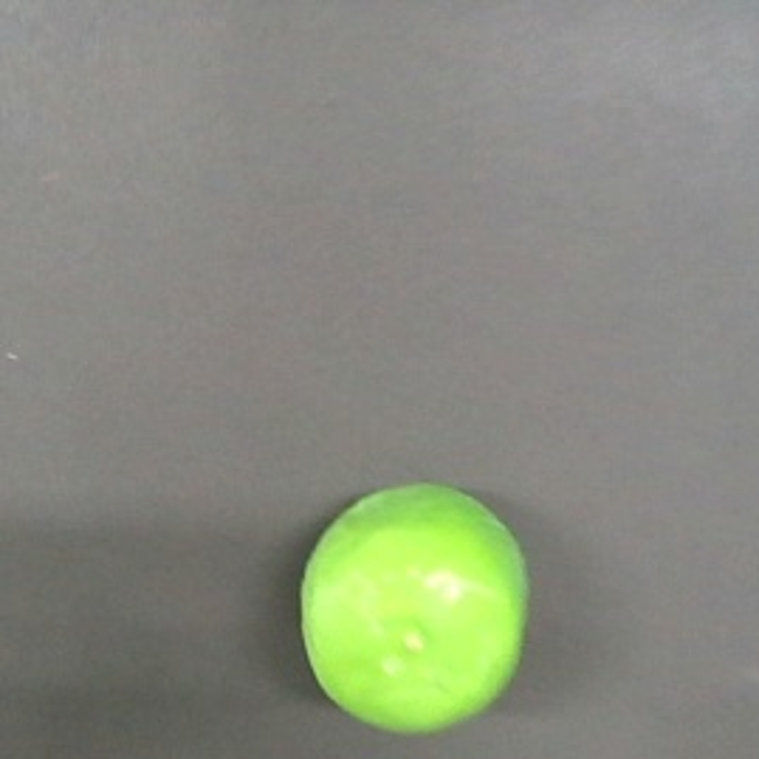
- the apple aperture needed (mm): 71
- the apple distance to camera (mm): 330
